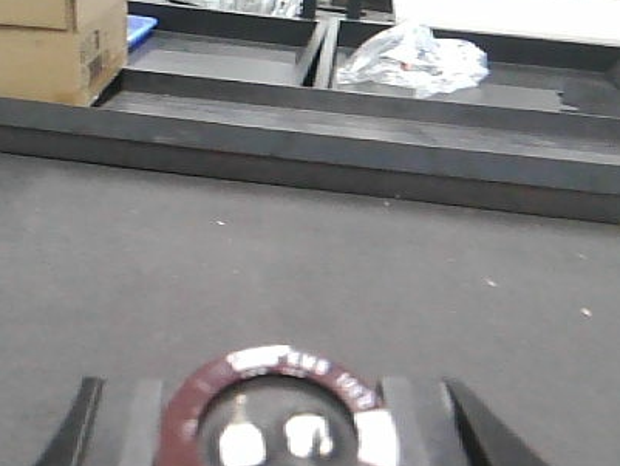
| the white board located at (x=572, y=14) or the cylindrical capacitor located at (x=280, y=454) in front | The cylindrical capacitor. |
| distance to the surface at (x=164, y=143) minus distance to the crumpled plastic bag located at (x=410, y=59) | -64.8 centimeters. |
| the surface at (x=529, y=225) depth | 92.2 centimeters. |
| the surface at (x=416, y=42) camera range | 158.6 centimeters. |
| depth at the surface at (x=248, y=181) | 93.5 centimeters. |
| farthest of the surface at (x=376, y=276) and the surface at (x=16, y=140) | The surface at (x=16, y=140). |
